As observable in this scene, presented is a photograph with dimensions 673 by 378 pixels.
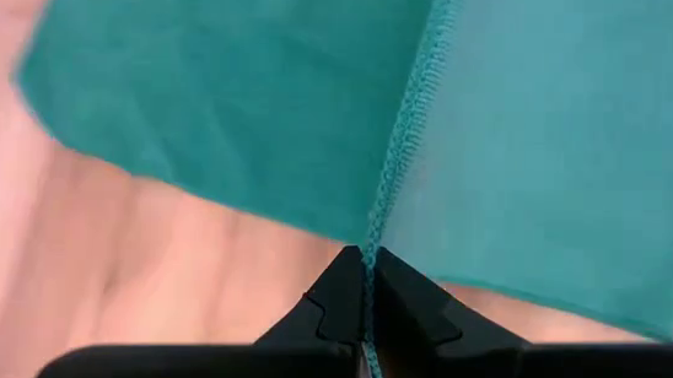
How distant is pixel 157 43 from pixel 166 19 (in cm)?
1.8

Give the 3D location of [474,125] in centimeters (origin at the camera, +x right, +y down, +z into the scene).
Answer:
(9.0, -4.1, 26.1)

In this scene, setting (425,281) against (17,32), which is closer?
(425,281)

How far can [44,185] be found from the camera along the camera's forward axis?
10.54 inches

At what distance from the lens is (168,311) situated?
0.27 m

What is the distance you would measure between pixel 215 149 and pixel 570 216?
23.3 centimetres

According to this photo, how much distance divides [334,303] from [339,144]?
0.19 meters

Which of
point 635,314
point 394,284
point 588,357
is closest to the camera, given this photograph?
point 588,357

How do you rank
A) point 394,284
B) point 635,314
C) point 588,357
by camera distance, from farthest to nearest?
point 635,314 > point 394,284 > point 588,357

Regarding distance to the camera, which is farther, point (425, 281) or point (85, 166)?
point (85, 166)

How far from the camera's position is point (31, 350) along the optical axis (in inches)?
10.25

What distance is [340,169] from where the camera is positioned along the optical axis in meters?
0.26

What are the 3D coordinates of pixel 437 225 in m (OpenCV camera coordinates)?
(0.065, 0.023, 0.256)

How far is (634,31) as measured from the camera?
0.26 metres

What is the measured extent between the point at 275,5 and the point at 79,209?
0.19 m

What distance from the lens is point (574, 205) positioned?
10.02 inches

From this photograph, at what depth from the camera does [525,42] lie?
0.860ft

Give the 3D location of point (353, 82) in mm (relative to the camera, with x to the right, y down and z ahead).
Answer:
(11, -69, 262)

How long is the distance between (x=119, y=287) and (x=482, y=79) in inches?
11.06

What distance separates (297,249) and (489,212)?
0.13 m

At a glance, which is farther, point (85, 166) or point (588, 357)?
point (85, 166)

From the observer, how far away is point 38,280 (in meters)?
0.26

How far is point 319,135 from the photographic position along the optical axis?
0.26m
